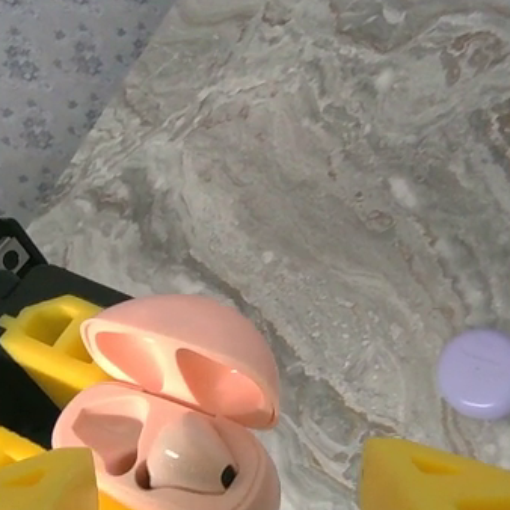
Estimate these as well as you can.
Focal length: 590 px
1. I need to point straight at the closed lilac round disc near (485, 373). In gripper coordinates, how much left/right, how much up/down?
14.1 centimetres right, then 12.3 centimetres down
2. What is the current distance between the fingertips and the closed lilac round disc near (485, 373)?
26.4 centimetres
